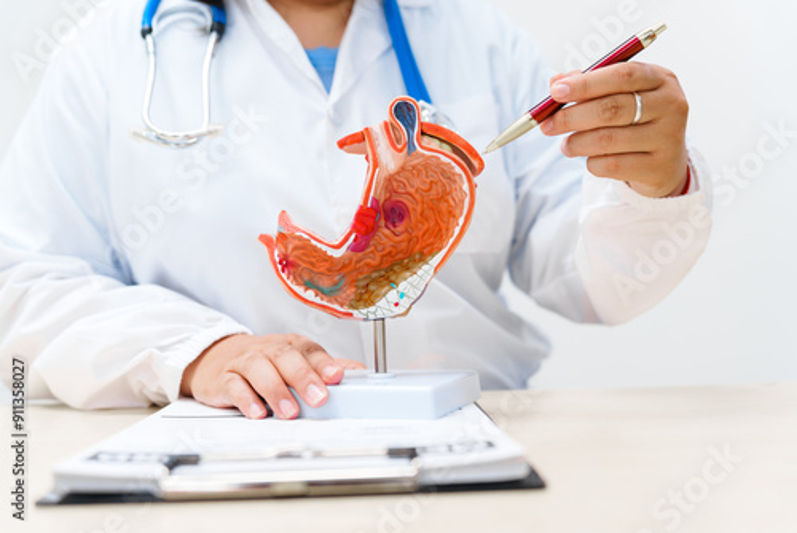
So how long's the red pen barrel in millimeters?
78 mm
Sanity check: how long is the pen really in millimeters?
130 mm
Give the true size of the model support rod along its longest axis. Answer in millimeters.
32 mm
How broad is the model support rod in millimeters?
8 mm
